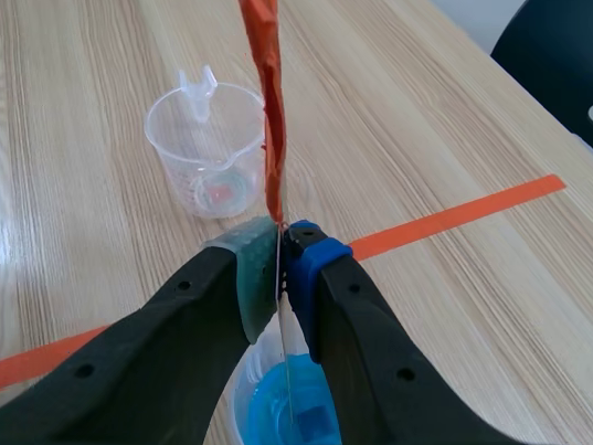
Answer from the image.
Question: How far does the camera sit from the spot at pixel column 583, row 61, in inches? Roughly is fine.
Answer: About 22 in

Question: For this image, determine the depth of the spot at pixel column 136, row 264. In inches, please. Roughly is fine.
Answer: About 14 in

Question: camera to the spot at pixel column 150, row 149 distance pls
In inches, please. Roughly is fine.
Answer: About 17 in

Question: From where this photo was taken, how far away is the spot at pixel column 149, row 385, in inches? Roughly is fine.
Answer: About 3 in

Question: Depth estimate for the spot at pixel column 521, row 261, please. In inches, please. Roughly is fine.
Answer: About 15 in

Question: What's the camera's distance to the spot at pixel column 201, row 308, in inches? Roughly is fine.
Answer: About 3 in

